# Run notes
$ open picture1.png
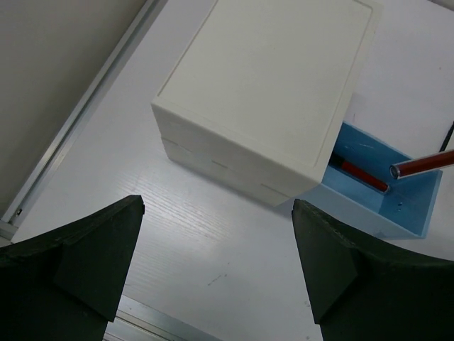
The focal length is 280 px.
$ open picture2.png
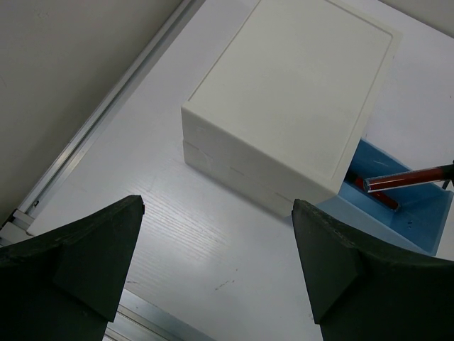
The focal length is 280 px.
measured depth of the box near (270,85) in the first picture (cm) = 26
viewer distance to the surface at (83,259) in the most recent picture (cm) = 9
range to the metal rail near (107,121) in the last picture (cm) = 42
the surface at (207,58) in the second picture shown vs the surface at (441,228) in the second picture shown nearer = surface at (441,228) in the second picture shown
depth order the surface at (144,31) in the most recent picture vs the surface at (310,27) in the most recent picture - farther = surface at (144,31) in the most recent picture
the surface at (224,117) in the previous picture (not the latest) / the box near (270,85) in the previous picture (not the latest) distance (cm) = 6
